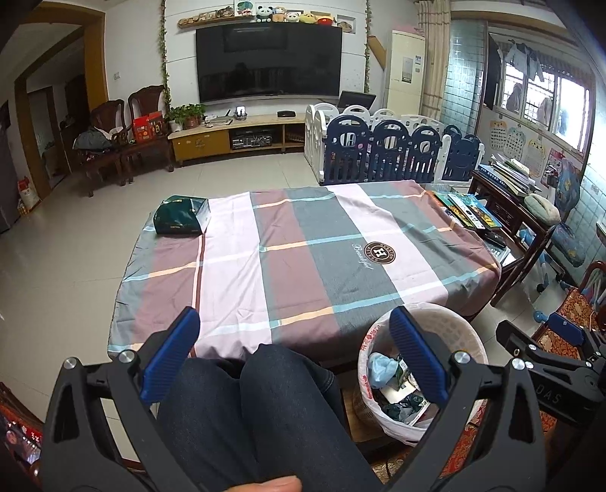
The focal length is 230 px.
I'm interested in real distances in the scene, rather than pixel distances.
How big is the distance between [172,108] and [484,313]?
10.660ft

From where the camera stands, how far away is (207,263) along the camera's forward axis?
1.736 ft

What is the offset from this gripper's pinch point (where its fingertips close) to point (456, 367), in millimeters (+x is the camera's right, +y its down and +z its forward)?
(59, 10, -72)

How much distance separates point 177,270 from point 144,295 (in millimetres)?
104

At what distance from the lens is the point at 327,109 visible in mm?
2166

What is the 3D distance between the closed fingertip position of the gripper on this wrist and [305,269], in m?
0.392

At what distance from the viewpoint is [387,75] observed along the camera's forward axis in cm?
214.7

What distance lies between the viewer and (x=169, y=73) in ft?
6.113

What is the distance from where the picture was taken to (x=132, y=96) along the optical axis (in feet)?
6.135

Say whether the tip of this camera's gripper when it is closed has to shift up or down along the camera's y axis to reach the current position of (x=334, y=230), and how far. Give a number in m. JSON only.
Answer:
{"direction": "up", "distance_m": 0.070}

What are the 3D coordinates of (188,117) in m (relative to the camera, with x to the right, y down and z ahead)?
(-1.113, -1.348, 2.039)

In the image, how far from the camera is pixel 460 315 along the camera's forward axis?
539 millimetres

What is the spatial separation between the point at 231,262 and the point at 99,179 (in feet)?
10.450

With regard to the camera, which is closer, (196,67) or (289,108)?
(196,67)

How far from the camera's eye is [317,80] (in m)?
2.286

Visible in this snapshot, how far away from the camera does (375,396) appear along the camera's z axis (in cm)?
38.4

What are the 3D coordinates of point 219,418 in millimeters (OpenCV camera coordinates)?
(-93, 222, 224)

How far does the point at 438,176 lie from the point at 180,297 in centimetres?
235.9

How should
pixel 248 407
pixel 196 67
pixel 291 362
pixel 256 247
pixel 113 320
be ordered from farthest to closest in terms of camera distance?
pixel 196 67 → pixel 256 247 → pixel 113 320 → pixel 291 362 → pixel 248 407

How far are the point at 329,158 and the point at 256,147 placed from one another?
1.009 meters

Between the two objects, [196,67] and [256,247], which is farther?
[196,67]

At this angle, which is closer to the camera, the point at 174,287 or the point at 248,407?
the point at 248,407

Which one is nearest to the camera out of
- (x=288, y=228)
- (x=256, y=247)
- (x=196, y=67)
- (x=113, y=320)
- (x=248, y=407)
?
(x=248, y=407)

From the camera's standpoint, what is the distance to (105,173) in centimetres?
219.5

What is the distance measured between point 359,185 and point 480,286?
0.566 m

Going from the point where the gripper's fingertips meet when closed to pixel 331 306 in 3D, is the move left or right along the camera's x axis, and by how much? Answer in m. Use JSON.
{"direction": "right", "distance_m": 0.076}

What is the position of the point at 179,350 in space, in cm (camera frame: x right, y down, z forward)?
(-5.1, 4.8, 8.8)
